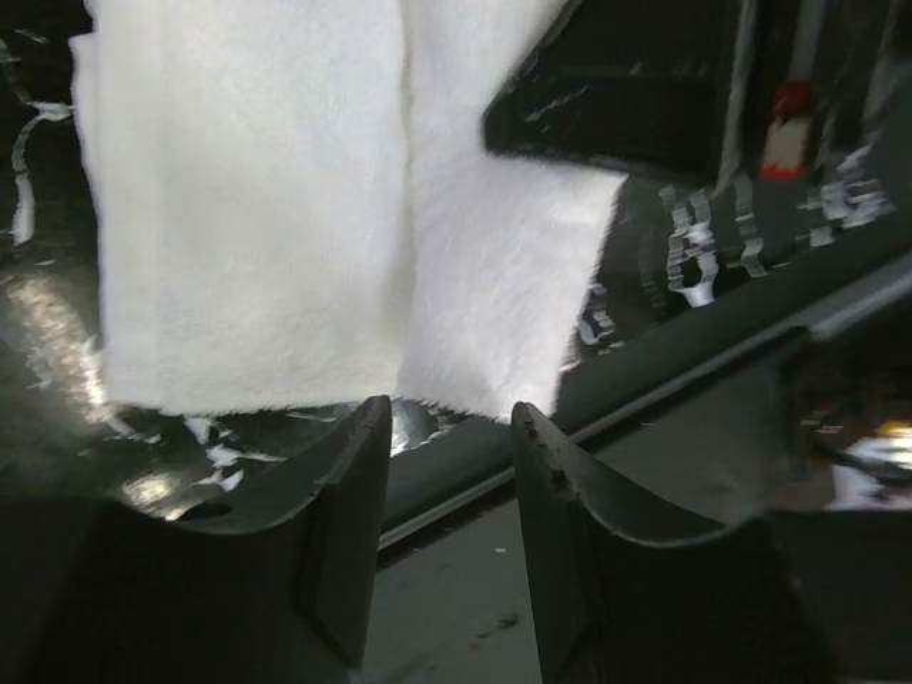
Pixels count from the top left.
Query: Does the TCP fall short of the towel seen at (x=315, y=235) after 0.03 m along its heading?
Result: Yep.
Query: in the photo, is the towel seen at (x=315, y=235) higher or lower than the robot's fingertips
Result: In the photo, the towel seen at (x=315, y=235) appears higher than the robot's fingertips.
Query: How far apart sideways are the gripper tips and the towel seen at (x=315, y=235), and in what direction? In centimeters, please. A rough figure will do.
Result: Probably 5 cm left.
